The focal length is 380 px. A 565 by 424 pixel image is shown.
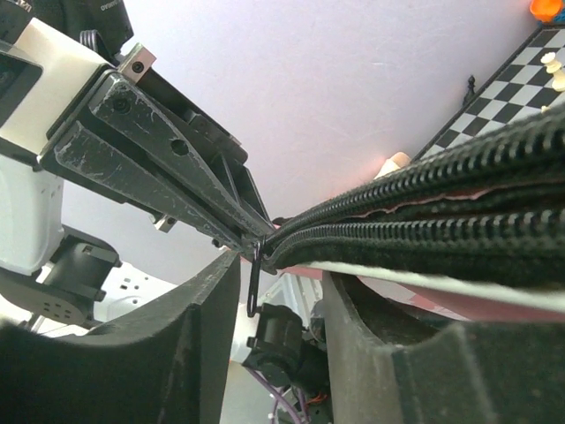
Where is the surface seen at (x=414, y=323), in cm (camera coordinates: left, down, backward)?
(-2.7, 2.3, -7.7)

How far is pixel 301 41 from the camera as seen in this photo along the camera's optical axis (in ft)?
2.07

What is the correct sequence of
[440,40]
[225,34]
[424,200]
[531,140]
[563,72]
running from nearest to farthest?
[531,140] < [424,200] < [563,72] < [225,34] < [440,40]

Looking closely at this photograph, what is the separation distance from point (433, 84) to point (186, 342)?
2.397 feet

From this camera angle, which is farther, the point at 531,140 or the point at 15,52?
the point at 15,52

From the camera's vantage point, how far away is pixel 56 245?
1.430 ft

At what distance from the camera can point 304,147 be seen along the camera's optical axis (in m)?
0.71

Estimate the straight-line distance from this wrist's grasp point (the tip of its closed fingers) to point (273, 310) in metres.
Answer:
0.38

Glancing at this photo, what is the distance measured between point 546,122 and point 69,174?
20.3 centimetres

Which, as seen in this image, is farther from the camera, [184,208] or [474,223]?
[184,208]

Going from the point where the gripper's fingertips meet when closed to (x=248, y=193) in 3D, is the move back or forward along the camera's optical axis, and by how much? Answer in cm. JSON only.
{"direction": "forward", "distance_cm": 8.8}

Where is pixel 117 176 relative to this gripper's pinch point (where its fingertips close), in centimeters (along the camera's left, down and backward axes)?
(8.1, -3.6, -4.4)

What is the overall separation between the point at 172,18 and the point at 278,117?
226 millimetres

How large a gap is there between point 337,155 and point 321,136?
0.167 feet

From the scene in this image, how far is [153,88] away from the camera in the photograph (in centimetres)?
20.8

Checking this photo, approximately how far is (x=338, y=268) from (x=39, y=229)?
0.37 meters

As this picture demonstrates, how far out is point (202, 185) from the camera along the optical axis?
0.653 feet

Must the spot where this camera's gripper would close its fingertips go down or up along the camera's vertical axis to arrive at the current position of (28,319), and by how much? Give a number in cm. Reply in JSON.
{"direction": "down", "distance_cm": 11.8}

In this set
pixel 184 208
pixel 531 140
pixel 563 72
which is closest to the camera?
pixel 531 140

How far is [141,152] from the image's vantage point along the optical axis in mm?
195

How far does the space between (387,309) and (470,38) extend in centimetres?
73.4

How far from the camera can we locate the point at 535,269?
6.2cm

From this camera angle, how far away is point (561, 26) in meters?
0.58

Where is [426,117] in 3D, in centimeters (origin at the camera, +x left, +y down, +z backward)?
(-27.5, -17.9, -71.9)

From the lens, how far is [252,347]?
0.48 meters

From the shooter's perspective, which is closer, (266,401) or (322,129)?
(266,401)

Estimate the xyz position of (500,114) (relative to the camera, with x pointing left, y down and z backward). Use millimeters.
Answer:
(-334, -149, -571)
